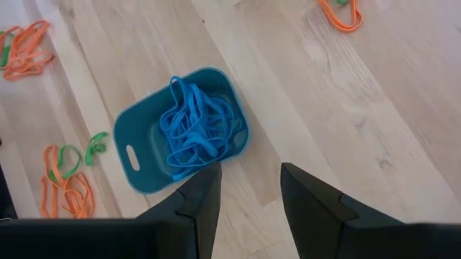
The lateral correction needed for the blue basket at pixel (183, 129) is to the left.
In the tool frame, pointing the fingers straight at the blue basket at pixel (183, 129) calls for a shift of 7.0 centimetres to the left and 4.6 centimetres down.
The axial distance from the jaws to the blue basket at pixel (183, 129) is 17.8 centimetres.
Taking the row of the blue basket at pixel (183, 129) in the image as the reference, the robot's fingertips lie below it.
